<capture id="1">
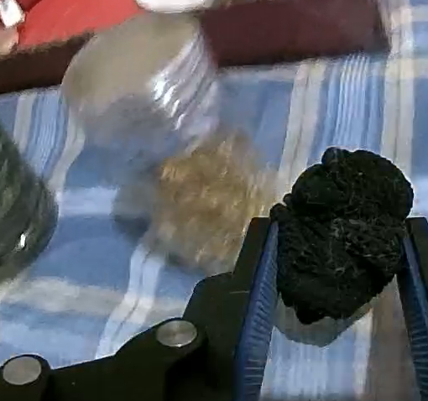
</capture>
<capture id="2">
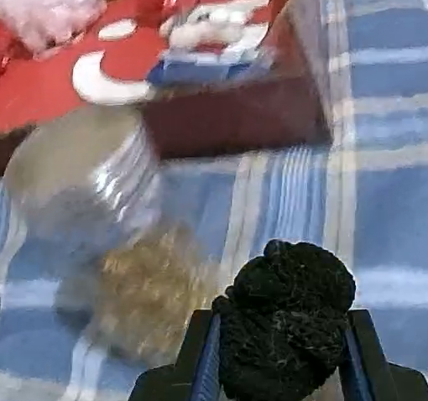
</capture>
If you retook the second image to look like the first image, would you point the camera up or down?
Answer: down
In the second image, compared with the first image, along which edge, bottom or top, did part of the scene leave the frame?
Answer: bottom
